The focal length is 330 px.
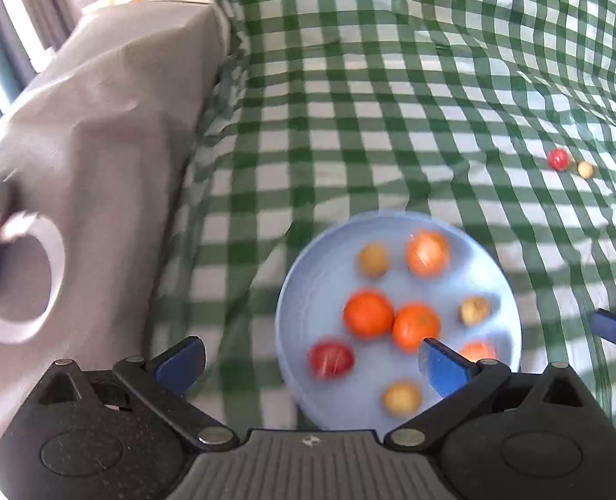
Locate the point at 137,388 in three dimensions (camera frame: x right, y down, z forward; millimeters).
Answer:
(-46, 36, 73)

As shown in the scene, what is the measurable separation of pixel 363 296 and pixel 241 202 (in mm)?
158

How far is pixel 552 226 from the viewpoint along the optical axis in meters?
0.303

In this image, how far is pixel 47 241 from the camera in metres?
0.120

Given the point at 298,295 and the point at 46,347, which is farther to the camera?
the point at 298,295

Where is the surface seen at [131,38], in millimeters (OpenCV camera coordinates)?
(-168, -202, 230)

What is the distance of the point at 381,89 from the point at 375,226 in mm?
256

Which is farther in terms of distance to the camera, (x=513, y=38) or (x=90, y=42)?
(x=513, y=38)

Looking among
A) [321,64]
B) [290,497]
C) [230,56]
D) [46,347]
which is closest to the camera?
[290,497]

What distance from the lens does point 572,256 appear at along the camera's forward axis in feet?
0.917

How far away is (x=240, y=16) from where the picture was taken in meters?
0.404

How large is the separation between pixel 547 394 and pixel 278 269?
0.223 metres

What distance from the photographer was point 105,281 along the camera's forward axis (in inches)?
6.35

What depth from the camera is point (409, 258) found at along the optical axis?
266 mm

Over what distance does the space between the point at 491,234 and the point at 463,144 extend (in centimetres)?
13.6

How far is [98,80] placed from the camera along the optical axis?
19.7 cm

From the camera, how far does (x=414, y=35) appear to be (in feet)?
1.390
